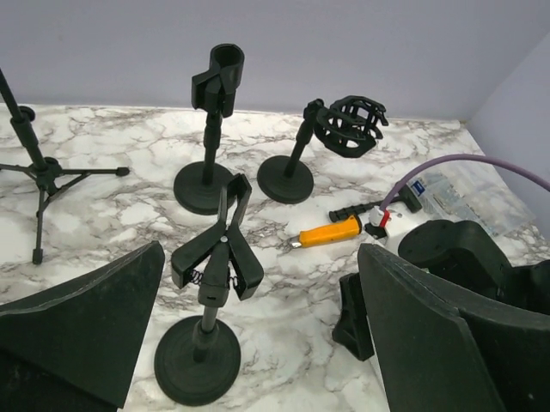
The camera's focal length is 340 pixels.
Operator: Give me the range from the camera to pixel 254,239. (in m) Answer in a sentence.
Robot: In this image, the depth of pixel 254,239 is roughly 0.563 meters.
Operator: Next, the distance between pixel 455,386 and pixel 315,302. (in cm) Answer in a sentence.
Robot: Measured point to point, pixel 455,386 and pixel 315,302 are 46.7 centimeters apart.
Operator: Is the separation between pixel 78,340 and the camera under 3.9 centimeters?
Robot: nope
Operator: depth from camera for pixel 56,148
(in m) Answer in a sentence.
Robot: The depth of pixel 56,148 is 0.567 meters.
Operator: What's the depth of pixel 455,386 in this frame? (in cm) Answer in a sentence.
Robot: In this image, the depth of pixel 455,386 is roughly 7.1 centimeters.
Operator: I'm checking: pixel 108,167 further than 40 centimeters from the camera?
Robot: yep
